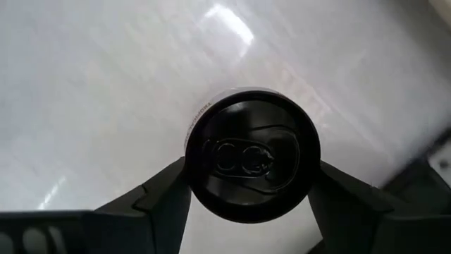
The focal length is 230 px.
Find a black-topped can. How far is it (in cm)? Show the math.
Pixel: (252, 141)
Edges: (185, 155), (319, 155)
Apparent size = 319 - 185 = 134 px
Physical size ≈ 5.4 cm
Distance = focal length × physical size / apparent size = 230 × 5.4 / 134 = 9.3 cm
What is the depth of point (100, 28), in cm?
22.6
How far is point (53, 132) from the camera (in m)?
0.24
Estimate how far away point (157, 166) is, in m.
0.24
